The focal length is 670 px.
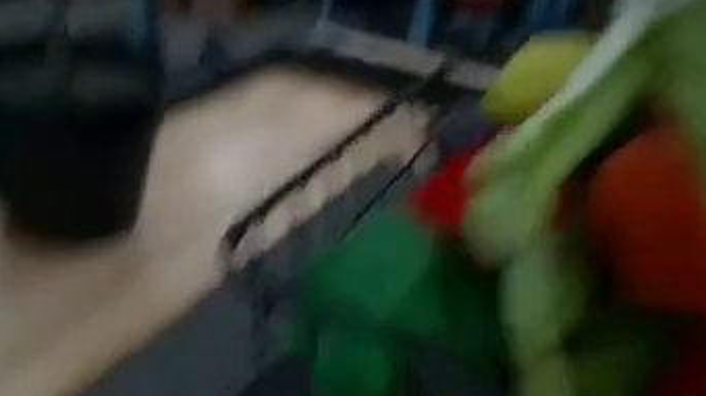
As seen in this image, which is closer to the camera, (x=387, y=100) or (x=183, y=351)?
(x=183, y=351)

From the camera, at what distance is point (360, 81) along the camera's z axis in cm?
74.8

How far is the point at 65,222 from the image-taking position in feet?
1.209

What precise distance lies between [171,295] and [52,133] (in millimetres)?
105

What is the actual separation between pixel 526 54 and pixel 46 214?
0.269 meters

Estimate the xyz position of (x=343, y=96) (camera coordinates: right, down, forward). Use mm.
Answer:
(-12, -104, 714)

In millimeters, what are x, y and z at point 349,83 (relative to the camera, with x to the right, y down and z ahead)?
(-5, -122, 752)

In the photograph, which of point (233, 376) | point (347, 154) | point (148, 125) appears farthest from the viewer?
point (347, 154)

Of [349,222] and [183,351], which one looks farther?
[349,222]

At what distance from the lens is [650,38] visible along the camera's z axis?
0.568 ft

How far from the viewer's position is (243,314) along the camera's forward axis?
36.0 cm

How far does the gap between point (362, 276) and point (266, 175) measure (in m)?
0.329

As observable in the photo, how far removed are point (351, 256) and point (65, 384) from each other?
17.0 centimetres

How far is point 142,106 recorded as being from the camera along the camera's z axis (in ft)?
1.167

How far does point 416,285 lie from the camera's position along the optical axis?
0.652ft

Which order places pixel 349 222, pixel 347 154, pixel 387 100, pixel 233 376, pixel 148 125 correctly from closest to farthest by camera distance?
pixel 233 376 < pixel 148 125 < pixel 349 222 < pixel 347 154 < pixel 387 100

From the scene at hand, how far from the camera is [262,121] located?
616 millimetres

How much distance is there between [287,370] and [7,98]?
324 mm

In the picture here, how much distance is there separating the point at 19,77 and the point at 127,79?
6.1cm

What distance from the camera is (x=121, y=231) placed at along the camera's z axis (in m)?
0.400

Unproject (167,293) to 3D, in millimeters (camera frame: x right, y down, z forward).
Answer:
(-104, 53, 365)

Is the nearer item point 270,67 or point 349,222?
point 349,222

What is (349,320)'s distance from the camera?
0.193m
